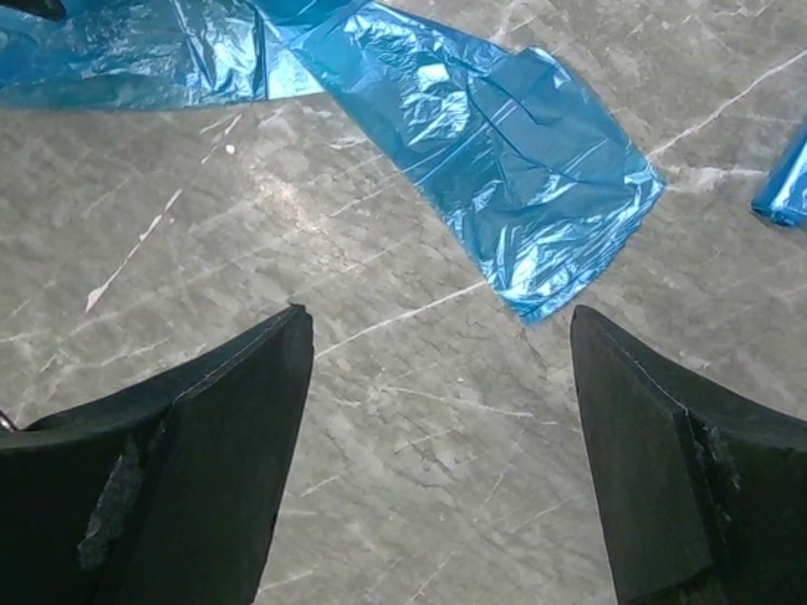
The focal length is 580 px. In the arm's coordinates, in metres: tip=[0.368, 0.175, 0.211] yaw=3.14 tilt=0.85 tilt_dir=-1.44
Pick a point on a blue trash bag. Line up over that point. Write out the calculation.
Blue trash bag: at (181, 22)
Going straight down, the gripper lands at: (504, 268)
Error right in the picture ≈ -0.196 m
Error up in the picture ≈ 0.149 m
Picture right, in the arm's axes = (cos(yaw), sin(yaw)) = (cos(3.14), sin(3.14)) = (-1.000, 0.002)
Picture up, in the arm's axes = (-sin(yaw), cos(yaw)) = (-0.002, -1.000)
Move = error right · picture right + error up · picture up = -0.196 · (-1.000, 0.002) + 0.149 · (-0.002, -1.000) = (0.196, -0.149) m
New position = tip + move = (0.368, 0.175) + (0.196, -0.149) = (0.564, 0.026) m
Distance to move = √(0.196² + (-0.149)²) = 0.246 m
Already lined up (within 0.02 m)? 0.246 ≥ 0.02, so no
